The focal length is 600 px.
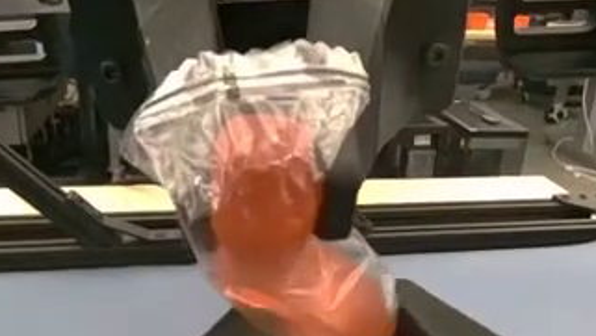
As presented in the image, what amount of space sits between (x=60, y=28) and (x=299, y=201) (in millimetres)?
108

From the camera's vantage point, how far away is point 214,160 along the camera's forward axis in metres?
0.07

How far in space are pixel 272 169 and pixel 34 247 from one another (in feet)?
1.53

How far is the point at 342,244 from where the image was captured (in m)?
0.08

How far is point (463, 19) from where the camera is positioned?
127 mm

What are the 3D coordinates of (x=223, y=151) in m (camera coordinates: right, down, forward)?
(-0.009, -0.002, 0.072)

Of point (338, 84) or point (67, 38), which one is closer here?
point (338, 84)

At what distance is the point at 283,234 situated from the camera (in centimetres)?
7.3

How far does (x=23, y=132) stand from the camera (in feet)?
8.27

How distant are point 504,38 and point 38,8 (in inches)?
4.49

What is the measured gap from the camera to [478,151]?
217.7 cm

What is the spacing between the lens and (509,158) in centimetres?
221.4

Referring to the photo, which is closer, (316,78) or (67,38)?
(316,78)

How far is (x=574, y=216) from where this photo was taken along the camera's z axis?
618 millimetres

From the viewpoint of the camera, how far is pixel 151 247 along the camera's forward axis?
1.622ft

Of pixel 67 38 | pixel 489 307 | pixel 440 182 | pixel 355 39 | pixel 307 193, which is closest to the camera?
pixel 307 193

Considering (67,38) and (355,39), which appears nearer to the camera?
(355,39)

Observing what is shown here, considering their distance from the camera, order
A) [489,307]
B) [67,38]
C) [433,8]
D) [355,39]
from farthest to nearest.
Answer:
1. [489,307]
2. [67,38]
3. [433,8]
4. [355,39]

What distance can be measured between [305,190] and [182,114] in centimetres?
1.8

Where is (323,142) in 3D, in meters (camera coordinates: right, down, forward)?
(0.003, -0.003, 0.074)

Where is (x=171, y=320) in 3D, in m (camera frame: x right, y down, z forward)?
(-0.091, 0.109, 0.424)

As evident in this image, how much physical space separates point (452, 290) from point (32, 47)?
399mm

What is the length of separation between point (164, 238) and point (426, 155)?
181.3 centimetres
